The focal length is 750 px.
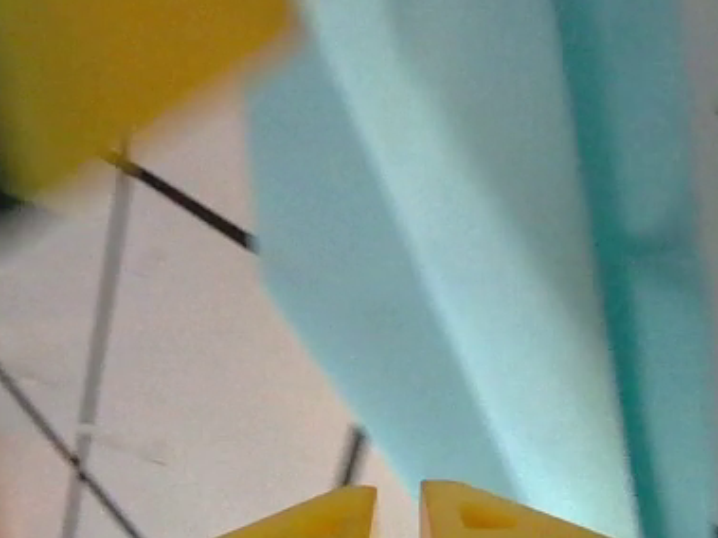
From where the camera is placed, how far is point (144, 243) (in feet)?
0.663

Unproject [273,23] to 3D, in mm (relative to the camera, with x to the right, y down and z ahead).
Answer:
(-9, -27, 83)

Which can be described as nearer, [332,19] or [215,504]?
[332,19]

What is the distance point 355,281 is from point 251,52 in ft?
0.248

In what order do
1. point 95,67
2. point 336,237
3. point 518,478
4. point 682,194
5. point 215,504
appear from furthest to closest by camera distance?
point 215,504 → point 336,237 → point 518,478 → point 682,194 → point 95,67

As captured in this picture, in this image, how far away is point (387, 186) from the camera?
14.2cm

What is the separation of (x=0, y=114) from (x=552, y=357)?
0.090m

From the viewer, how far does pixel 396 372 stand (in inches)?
5.72

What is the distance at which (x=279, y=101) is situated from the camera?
161 mm

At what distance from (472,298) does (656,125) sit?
43mm

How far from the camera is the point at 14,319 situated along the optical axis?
264 mm

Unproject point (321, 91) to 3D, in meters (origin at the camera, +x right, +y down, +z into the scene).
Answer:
(-0.008, -0.036, 0.152)

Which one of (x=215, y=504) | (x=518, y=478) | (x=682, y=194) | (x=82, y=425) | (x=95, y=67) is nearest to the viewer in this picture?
(x=95, y=67)

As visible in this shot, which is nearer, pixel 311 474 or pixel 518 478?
pixel 518 478

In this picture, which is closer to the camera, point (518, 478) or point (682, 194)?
point (682, 194)

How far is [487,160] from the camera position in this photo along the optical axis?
0.416 feet

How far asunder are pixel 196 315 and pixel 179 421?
0.031m

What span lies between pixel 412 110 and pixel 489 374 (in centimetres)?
5.0

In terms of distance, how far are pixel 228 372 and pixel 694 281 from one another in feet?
0.369

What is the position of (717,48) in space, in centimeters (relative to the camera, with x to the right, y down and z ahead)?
(4.9, -3.0, 10.0)

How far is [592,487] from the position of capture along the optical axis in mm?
119

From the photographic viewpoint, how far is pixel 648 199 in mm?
109

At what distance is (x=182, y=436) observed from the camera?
0.198 metres
